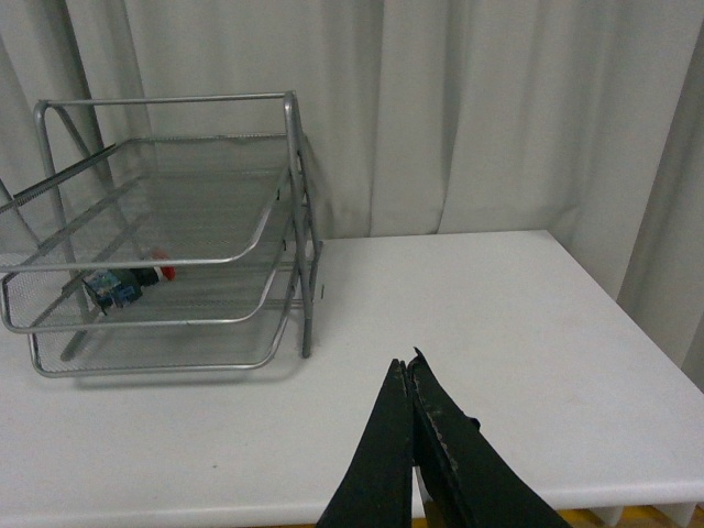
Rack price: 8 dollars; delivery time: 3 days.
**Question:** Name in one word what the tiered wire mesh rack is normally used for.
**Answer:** Storage

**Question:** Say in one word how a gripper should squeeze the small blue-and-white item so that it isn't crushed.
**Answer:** Gently

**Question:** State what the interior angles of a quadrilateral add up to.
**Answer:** 360 degrees

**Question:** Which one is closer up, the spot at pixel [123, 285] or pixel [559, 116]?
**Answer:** The spot at pixel [123, 285] is closest.

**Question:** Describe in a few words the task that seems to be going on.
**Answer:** Picking or placing small items

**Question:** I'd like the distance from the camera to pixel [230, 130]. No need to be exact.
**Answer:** The camera is 631 mm from pixel [230, 130].

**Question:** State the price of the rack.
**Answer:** The rack costs 8 dollars.

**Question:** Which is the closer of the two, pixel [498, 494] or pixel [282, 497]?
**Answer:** Pixel [498, 494] is nearer.

